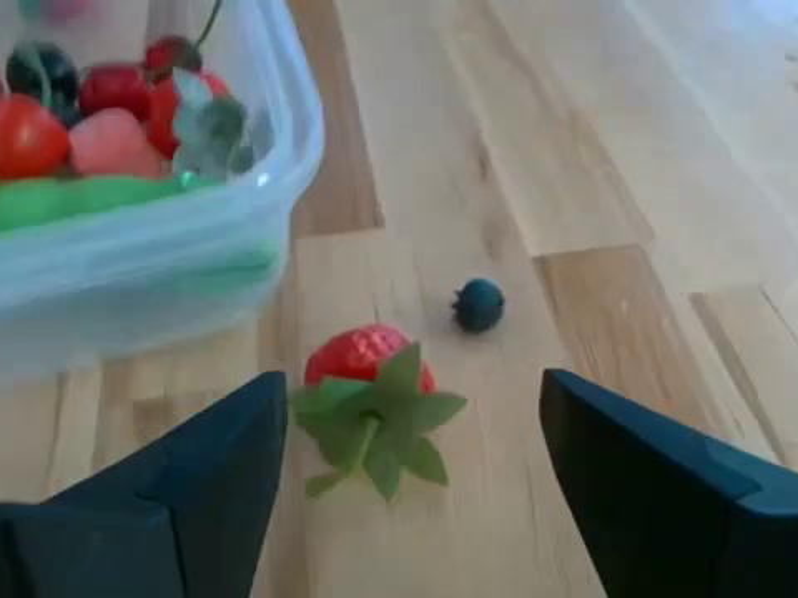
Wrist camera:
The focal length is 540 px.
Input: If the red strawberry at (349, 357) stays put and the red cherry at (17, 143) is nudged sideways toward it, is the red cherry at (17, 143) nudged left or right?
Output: right
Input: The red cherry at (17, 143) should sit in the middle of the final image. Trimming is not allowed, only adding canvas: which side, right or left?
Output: left
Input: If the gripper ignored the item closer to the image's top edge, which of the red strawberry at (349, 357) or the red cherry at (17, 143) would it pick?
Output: the red strawberry
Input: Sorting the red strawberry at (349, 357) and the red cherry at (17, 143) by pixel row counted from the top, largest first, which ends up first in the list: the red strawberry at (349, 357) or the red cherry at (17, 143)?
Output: the red strawberry
